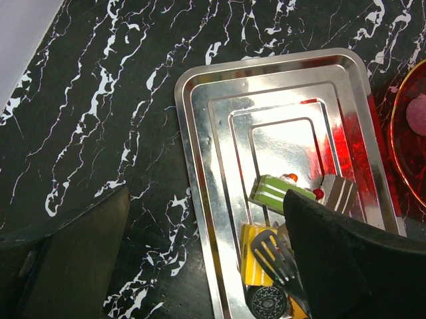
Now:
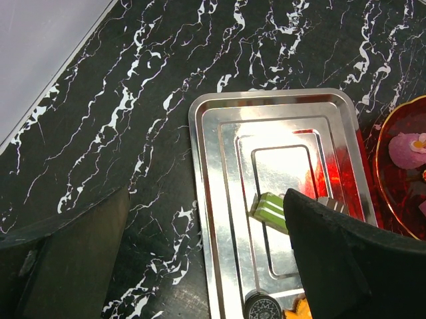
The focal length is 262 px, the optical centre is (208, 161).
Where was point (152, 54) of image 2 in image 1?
[129, 26]
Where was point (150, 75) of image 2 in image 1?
[130, 51]
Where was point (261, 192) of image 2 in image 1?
[261, 173]
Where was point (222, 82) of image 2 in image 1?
[211, 51]
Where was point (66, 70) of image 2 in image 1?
[36, 55]
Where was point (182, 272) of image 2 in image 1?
[180, 262]
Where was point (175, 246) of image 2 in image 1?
[171, 237]
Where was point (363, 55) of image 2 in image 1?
[377, 3]
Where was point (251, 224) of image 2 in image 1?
[251, 209]
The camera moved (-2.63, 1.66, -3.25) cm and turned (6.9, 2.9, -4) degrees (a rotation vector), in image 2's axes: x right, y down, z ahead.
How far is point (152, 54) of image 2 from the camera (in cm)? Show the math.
Same point in image 1: (129, 26)
Lens distortion: small
Without the rotation = (129, 26) rotated by (-6.9, -2.9, 4) degrees = (127, 57)
Disparity in x = 127 - 152 = -25 px
Pixels from centre = 127 - 208 = -81 px
Depth = (focal length * move right - pixels from centre * move ahead) / disparity = (262 * (-2.63) - (-81) * (-3.25)) / (-25) = (-689.06 - 263.25) / (-25) = -952.31 / (-25) = 38.1 cm
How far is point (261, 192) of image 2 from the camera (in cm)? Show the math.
Same point in image 1: (261, 173)
Lens distortion: small
Without the rotation = (261, 173) rotated by (-6.9, -2.9, 4) degrees = (246, 208)
Disparity in y = 208 - 192 = 16 px
Pixels from centre = 208 - 161 = 47 px
Depth = (focal length * move down - pixels from centre * move ahead) / disparity = (262 * 1.66 - 47 * (-3.25)) / 16 = (434.92 - (-152.75)) / 16 = 587.67 / 16 = 36.7 cm
